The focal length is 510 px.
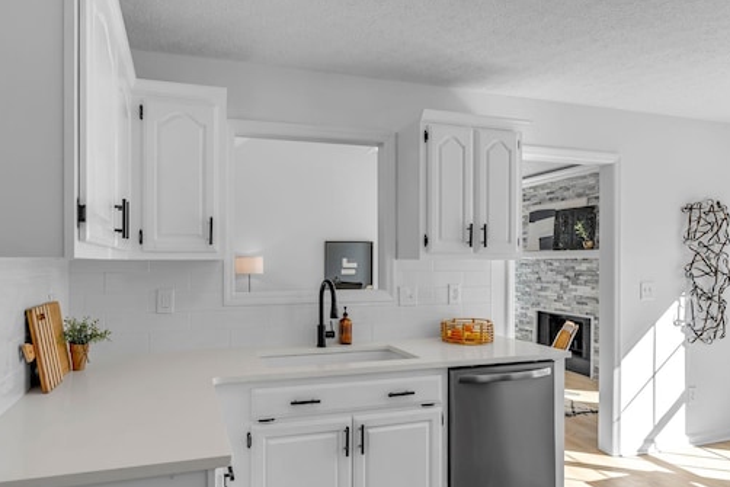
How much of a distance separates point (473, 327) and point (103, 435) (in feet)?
6.76

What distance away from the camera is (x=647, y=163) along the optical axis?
381 centimetres

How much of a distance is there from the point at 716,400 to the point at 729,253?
112 cm

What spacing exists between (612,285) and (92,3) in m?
3.51

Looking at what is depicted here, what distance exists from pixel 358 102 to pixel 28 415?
2237 millimetres

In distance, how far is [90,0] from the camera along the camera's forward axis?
1.22 metres

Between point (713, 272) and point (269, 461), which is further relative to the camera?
point (713, 272)

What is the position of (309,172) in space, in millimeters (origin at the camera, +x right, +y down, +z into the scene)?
(-588, -733, 5351)

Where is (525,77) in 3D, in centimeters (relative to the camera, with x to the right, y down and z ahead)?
(91, -94, 306)

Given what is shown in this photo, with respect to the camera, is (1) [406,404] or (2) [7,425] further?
(1) [406,404]

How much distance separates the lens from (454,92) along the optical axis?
323 cm

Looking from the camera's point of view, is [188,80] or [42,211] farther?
[188,80]

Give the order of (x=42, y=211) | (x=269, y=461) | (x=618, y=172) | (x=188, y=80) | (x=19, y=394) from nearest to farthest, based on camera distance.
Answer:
(x=42, y=211), (x=19, y=394), (x=269, y=461), (x=188, y=80), (x=618, y=172)

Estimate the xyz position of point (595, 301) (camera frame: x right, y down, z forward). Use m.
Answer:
(2.23, 0.57, 5.15)

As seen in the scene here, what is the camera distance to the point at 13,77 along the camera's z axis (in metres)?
1.07

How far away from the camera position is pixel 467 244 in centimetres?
283

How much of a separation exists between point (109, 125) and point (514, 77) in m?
2.29

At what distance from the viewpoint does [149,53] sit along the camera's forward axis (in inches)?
102

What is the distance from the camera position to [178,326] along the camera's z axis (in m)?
2.60

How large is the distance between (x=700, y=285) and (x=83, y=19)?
14.1 feet

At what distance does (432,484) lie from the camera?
237 cm

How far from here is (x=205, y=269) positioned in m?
2.66

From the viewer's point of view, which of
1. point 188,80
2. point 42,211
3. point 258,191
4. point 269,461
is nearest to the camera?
point 42,211
